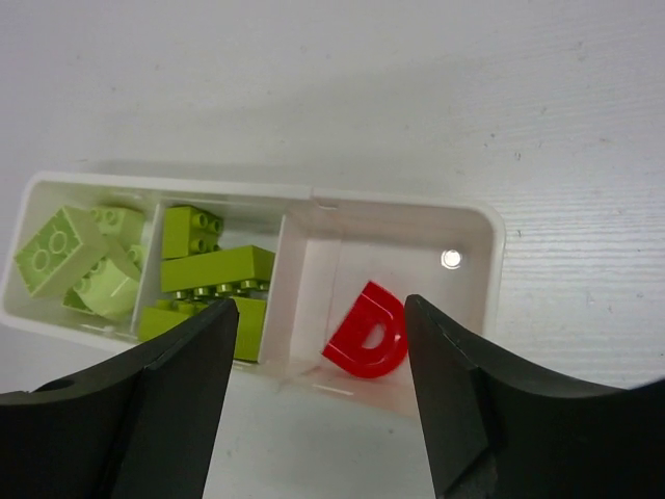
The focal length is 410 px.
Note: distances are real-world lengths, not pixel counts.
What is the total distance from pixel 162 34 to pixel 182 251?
0.203 meters

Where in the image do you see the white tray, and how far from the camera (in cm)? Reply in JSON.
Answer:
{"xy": [480, 228], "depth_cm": 18.4}

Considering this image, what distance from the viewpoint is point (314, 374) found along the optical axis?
21.6 centimetres

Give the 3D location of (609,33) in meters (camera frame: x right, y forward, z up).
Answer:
(0.155, 0.228, 0.123)

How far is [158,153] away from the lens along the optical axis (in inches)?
12.29

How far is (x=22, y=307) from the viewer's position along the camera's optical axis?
0.259 metres

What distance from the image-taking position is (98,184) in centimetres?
24.2

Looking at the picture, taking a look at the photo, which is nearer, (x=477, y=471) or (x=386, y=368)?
(x=477, y=471)

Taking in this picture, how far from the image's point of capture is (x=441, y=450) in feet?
0.334

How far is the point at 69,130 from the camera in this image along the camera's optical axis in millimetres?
347

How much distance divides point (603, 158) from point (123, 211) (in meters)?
0.298

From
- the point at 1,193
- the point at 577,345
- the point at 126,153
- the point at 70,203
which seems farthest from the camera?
the point at 1,193

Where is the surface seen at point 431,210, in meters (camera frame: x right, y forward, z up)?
(0.044, 0.187, 0.019)

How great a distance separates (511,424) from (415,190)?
198mm

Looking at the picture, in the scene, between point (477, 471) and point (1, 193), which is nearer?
point (477, 471)

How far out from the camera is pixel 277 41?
296mm

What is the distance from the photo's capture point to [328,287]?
0.249 metres

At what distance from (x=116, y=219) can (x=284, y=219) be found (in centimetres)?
13.5
